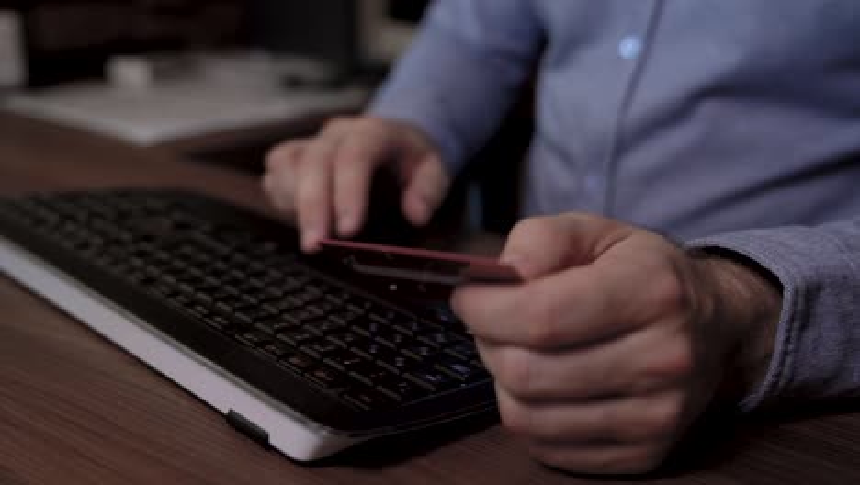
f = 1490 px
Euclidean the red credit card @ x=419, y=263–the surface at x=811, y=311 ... 154mm
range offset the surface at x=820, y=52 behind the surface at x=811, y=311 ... 209mm
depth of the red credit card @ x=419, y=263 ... 544mm
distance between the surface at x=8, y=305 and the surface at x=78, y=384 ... 102mm
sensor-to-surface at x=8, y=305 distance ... 692mm
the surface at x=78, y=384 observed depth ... 608mm
